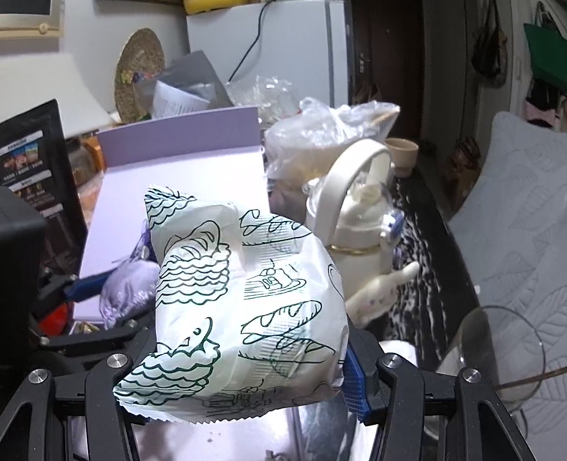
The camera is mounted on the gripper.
**Question:** how far is the white kettle seen at (x=354, y=217) from the printed bread bag seen at (x=242, y=306) in real life
I need it in inches. Number only.
**Answer:** 6.1

**Question:** What's the range from the camera to point (x=439, y=27) in inches? Number only.
**Answer:** 88.9

**Question:** Along the viewing direction, how far away is the white kettle seen at (x=354, y=217) in inches? Number only.
**Answer:** 8.6

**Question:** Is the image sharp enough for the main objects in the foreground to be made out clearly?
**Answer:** Yes, the main objects in the foreground can be made out clearly.

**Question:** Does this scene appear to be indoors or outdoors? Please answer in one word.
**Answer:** Indoors

**Question:** How much extra distance from the camera does point (x=32, y=111) have compared with the printed bread bag seen at (x=242, y=306) in inches? Number only.
**Answer:** 5.8

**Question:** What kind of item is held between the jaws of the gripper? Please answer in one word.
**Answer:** Packet

